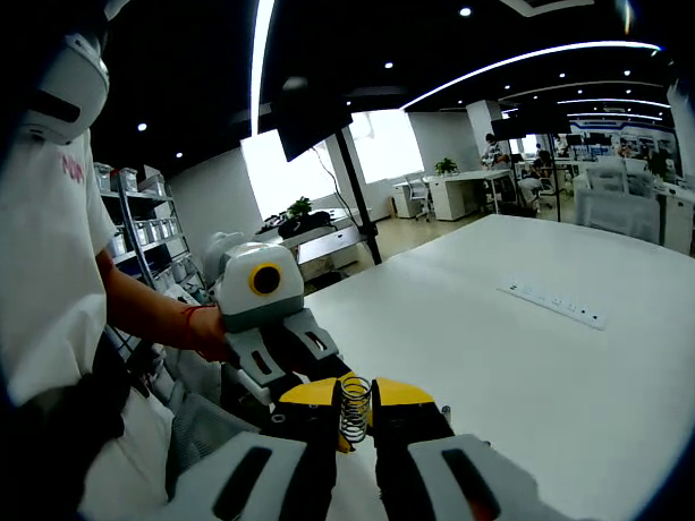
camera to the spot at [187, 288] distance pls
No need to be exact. ~2.6m
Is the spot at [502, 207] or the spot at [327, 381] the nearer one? The spot at [327, 381]
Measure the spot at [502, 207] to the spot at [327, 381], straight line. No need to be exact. ~4.4m
